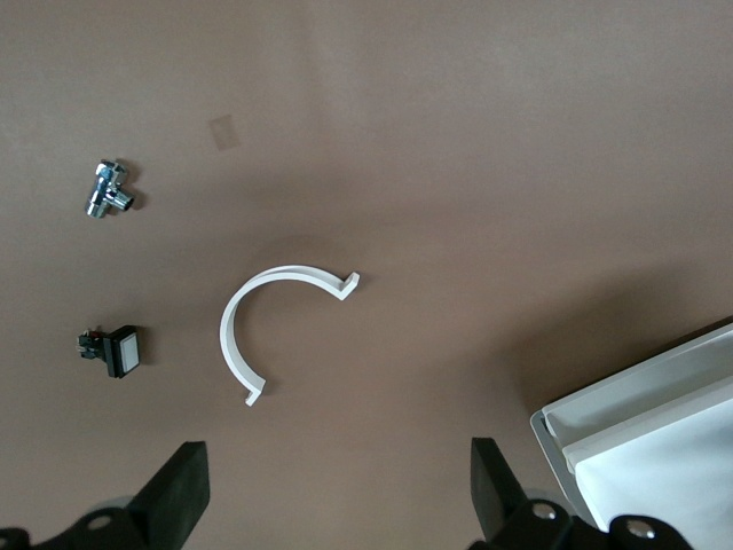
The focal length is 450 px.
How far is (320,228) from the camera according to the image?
0.455 m

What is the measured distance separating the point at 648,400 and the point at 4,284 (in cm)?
71.9

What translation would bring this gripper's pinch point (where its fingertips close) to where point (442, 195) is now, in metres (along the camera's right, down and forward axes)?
(0.083, -0.146, 0.278)

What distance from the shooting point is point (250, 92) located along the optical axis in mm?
411

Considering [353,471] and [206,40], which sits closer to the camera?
[206,40]

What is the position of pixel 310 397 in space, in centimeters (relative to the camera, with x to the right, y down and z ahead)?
(-7.0, 13.8, 52.5)

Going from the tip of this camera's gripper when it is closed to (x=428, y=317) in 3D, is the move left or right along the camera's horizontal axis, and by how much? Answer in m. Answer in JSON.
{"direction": "right", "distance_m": 0.075}

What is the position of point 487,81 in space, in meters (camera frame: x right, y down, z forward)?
(0.108, -0.182, 0.406)

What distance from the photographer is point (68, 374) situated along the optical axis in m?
0.518

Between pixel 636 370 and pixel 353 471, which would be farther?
pixel 353 471

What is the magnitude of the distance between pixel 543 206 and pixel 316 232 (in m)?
0.231

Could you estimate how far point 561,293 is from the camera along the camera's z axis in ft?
1.563

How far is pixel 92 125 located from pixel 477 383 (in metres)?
0.484

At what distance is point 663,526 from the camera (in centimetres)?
9.2

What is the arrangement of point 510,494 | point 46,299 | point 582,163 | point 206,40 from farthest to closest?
point 46,299 → point 582,163 → point 206,40 → point 510,494

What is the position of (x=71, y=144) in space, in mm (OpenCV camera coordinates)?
(-291, -132, 429)

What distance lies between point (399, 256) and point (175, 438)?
14.17 inches

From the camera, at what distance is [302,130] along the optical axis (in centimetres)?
42.2

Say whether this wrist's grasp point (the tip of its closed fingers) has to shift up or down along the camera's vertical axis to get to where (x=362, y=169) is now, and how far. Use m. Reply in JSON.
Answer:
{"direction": "up", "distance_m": 0.171}

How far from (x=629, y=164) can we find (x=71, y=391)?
26.18 inches

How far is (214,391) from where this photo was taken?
0.523m

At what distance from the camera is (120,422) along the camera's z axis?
54.0 cm

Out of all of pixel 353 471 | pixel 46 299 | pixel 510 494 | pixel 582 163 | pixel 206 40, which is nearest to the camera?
pixel 510 494

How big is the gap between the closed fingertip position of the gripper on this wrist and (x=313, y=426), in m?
0.397

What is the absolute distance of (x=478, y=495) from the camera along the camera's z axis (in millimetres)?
141

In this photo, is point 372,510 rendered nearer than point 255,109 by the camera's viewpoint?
No

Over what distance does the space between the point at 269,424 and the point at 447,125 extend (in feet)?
1.296
